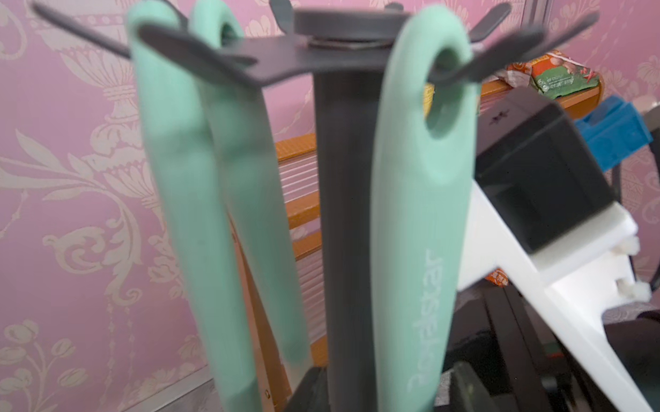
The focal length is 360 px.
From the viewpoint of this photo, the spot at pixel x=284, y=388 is 0.279 m away.
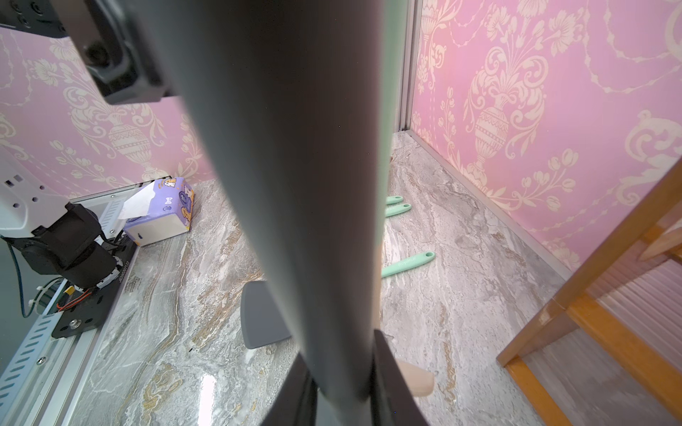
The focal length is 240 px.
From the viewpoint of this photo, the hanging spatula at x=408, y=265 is 0.404 m away.
